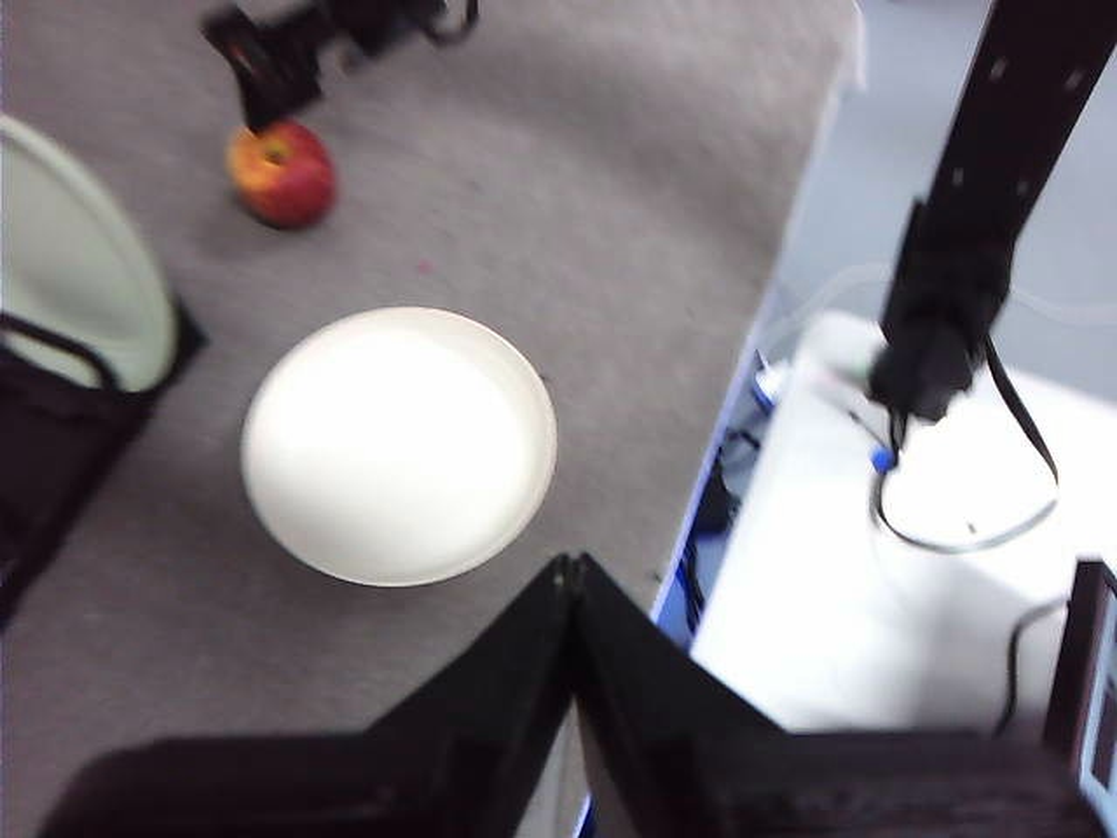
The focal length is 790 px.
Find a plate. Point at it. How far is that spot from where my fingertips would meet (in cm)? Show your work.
Where the fingertips would meet: at (571, 580), depth ≈ 13.3 cm
Plate: at (402, 440), depth ≈ 54.1 cm
Forward = object depth - fingertip depth = 54.1 - 13.3 = 40.8 cm
Right of the fingertips ≈ -11.6 cm
Down from the fingertips ≈ -1.3 cm
Straight-line distance = √(forward² + right² + down²) = √(40.8² + (-11.6)² + (-1.3)²) = 42.4 cm
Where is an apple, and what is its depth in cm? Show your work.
Position in the image: (281, 170)
Opposite edges: (235, 183), (331, 167)
Span in the image = √((331 - 235)² + (183 - 167)²) = 97 px
Actual span ≈ 7.0 cm
Distance = focal length × actual span / span in the image = 790 × 7.0 / 97 = 57.0 cm
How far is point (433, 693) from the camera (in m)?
0.086
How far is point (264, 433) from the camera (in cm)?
53.4
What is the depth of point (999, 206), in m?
0.412
